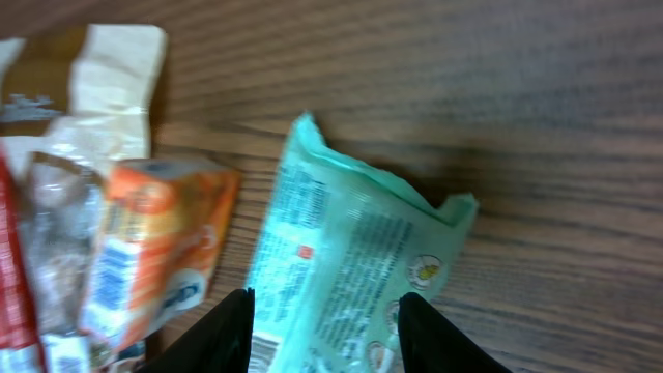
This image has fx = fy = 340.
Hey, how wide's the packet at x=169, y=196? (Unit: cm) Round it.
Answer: 5
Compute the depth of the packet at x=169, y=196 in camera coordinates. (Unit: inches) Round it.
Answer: 5
